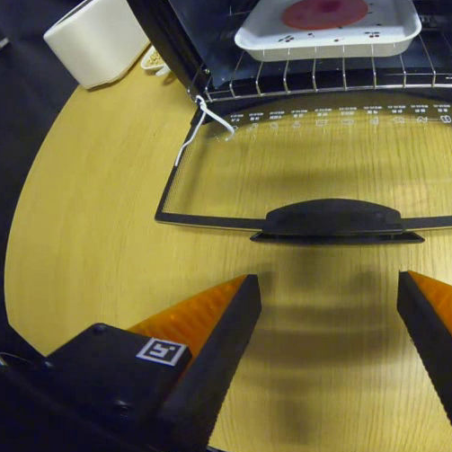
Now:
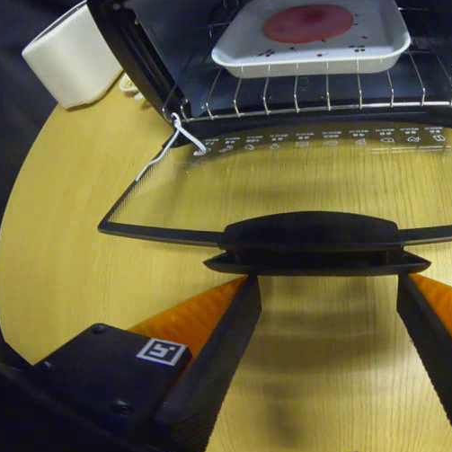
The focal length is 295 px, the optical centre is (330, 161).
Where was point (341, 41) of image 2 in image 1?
[356, 28]
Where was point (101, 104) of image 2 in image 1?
[123, 83]
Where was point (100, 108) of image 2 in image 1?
[121, 87]
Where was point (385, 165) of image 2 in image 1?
[398, 143]
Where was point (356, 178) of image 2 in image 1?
[370, 155]
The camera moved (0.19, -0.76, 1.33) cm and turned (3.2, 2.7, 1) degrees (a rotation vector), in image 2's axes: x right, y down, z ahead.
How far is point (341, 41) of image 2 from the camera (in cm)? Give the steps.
In image 1: (356, 28)
Lens distortion: too large to triangulate
Depth by eye ≈ 21.2 cm
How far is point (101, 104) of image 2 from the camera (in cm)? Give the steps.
In image 1: (123, 83)
Lens distortion: too large to triangulate
Depth by eye ≈ 33.0 cm
